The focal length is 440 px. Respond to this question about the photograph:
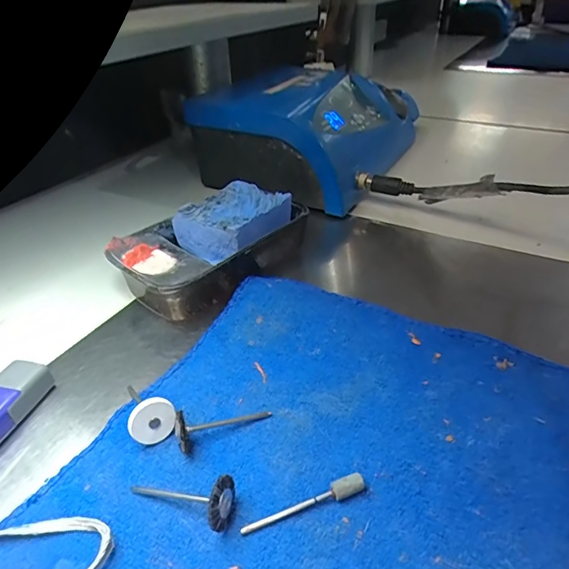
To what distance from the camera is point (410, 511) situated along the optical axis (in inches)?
6.49

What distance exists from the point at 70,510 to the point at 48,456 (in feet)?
0.107

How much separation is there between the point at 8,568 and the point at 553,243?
0.365 meters

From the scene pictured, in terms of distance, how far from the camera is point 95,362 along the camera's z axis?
238 mm

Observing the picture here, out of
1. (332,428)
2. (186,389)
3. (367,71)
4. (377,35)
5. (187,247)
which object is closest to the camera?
(332,428)

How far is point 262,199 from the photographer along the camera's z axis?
12.45 inches

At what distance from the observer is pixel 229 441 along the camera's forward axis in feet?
0.628

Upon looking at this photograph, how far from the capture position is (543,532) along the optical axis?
0.158m

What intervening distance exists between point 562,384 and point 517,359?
0.022 metres

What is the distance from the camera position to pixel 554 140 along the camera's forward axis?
563 mm

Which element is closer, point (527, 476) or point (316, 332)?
point (527, 476)

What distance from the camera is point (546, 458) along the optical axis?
181 millimetres

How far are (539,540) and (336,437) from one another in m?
0.080

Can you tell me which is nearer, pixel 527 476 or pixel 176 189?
pixel 527 476

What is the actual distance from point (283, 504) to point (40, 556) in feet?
0.289

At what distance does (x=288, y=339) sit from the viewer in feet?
0.793

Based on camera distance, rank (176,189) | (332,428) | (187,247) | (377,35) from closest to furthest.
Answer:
(332,428) < (187,247) < (176,189) < (377,35)

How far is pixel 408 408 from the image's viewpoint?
20.3 cm

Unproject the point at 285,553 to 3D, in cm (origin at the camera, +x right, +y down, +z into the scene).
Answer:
(0.0, 9.4, 15.4)

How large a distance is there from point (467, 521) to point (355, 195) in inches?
10.67

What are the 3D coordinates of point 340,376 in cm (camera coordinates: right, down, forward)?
(2.8, 4.6, 22.0)

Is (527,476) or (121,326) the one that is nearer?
(527,476)

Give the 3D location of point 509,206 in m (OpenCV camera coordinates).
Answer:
(0.175, -0.061, 0.343)
